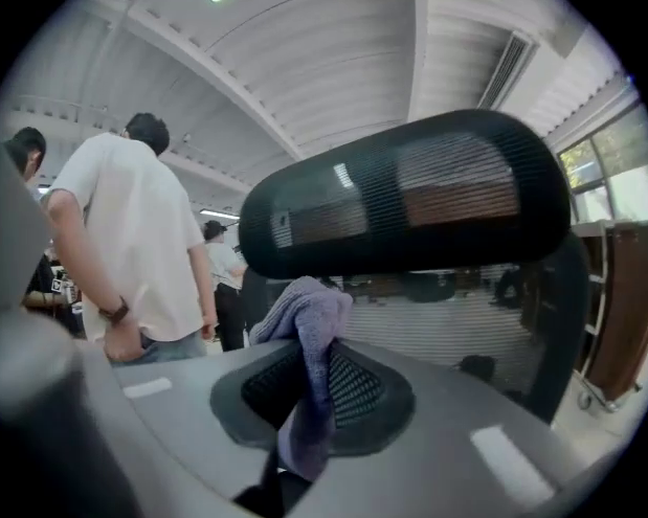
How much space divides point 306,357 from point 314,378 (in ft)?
0.051

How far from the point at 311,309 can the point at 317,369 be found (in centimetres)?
3.9

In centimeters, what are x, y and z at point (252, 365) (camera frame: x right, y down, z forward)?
(-3.2, 4.9, 6.0)

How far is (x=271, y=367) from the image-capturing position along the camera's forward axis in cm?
6.5

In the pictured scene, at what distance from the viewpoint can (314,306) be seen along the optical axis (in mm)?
92

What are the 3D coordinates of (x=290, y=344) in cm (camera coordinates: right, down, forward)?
(-2.0, 5.2, 8.8)

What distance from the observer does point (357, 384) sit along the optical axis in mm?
67

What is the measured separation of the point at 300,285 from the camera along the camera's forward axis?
10.0 cm

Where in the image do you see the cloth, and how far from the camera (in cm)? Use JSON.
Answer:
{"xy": [308, 313], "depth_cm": 9.1}

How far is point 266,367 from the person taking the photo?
2.45 inches

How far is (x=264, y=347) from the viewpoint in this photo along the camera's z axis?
0.258ft

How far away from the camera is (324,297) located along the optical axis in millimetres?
94

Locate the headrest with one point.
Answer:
(404, 198)

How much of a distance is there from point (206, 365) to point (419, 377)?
3.57 inches

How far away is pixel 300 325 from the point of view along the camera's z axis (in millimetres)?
90
